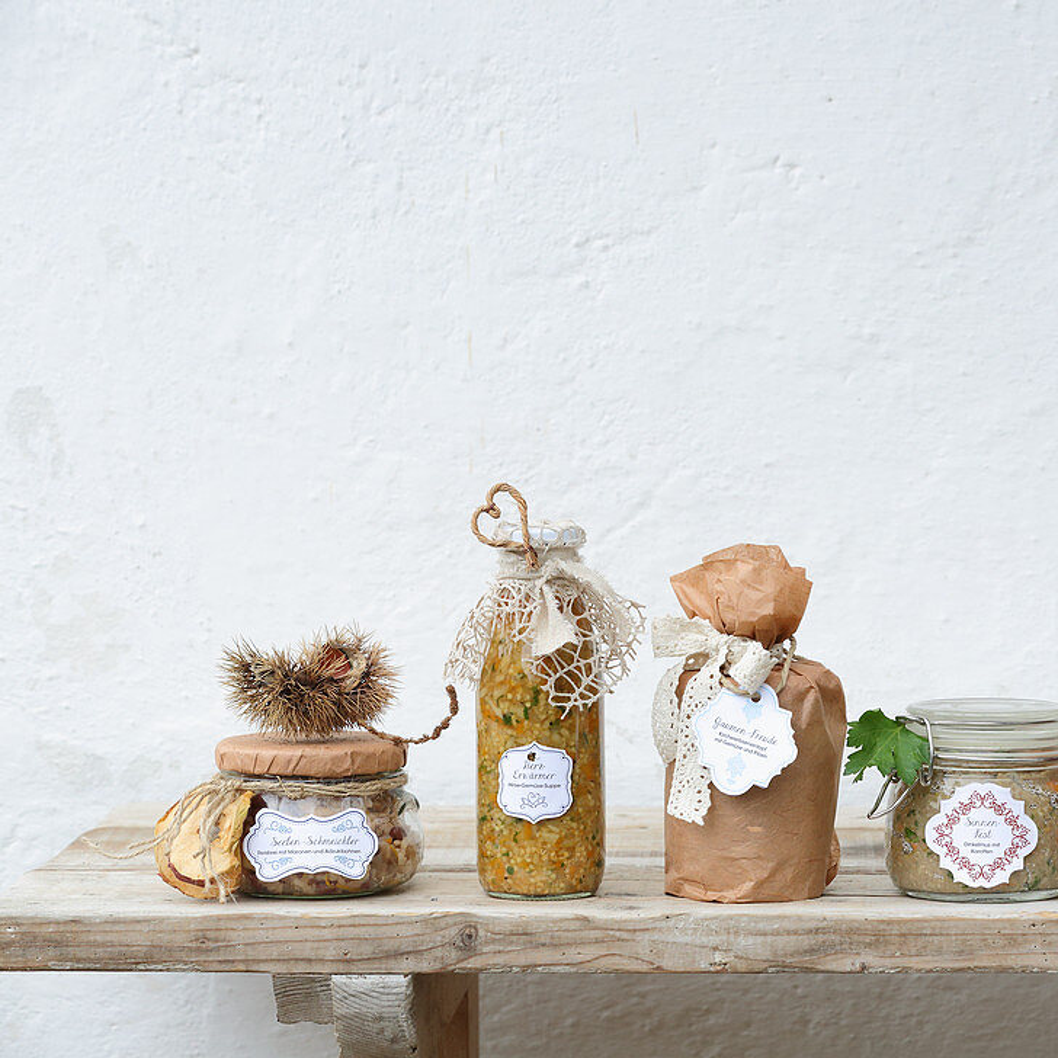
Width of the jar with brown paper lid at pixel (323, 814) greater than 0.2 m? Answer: nope
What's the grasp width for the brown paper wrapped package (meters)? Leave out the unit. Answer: 0.10
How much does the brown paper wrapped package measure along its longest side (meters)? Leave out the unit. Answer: 0.20
